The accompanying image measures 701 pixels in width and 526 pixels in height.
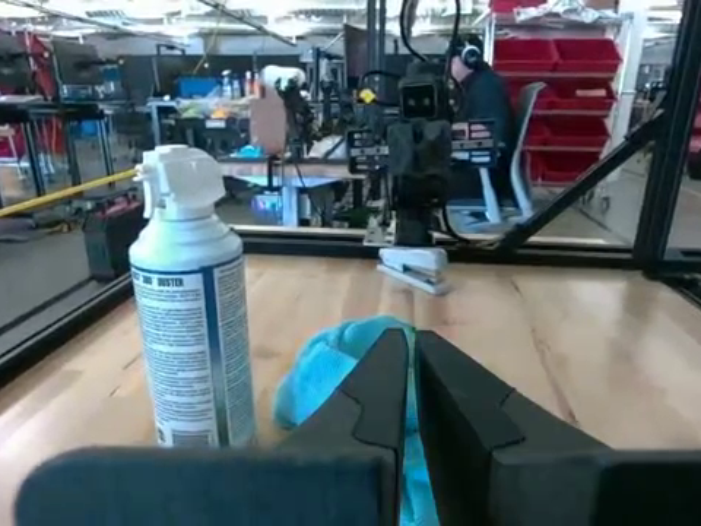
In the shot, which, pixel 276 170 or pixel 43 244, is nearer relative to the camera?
pixel 276 170

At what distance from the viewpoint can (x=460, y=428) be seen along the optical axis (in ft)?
0.232

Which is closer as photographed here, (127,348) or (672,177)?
(127,348)

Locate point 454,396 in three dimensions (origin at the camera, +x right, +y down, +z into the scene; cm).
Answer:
(1.6, 2.1, 7.3)

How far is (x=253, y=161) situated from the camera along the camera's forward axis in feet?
7.493

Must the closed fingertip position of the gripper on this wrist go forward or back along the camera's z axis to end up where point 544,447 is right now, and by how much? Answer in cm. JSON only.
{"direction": "back", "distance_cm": 5.3}

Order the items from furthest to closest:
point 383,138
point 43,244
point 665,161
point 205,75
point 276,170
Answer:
point 205,75
point 43,244
point 276,170
point 665,161
point 383,138

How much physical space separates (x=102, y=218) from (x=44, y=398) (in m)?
2.527

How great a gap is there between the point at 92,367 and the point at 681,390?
556mm

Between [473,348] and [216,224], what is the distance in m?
0.314

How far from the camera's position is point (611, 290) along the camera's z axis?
65.2cm

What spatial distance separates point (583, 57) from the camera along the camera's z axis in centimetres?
384.0

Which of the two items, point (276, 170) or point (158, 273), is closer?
point (158, 273)

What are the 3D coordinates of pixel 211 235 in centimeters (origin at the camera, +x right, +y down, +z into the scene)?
(-8.2, -1.6, 28.2)

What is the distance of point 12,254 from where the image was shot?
3.310 meters

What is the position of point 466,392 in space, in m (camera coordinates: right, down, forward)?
(0.018, 0.020, 0.073)

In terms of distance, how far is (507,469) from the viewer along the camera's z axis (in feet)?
0.176

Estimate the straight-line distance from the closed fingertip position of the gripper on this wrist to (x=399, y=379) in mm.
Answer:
33

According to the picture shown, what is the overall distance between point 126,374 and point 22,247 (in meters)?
3.692

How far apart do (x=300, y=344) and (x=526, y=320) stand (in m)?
0.271

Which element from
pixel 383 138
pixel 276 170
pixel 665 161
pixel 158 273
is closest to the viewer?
pixel 158 273

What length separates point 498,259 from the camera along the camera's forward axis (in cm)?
75.1

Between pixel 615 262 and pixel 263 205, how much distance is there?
2.065m

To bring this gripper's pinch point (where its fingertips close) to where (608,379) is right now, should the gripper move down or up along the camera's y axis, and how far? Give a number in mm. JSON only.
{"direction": "down", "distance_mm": 91}

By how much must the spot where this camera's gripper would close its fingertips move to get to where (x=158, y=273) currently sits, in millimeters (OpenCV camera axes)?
(-121, -14, 159)

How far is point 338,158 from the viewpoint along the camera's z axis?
2302 mm

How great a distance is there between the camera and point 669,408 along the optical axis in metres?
0.394
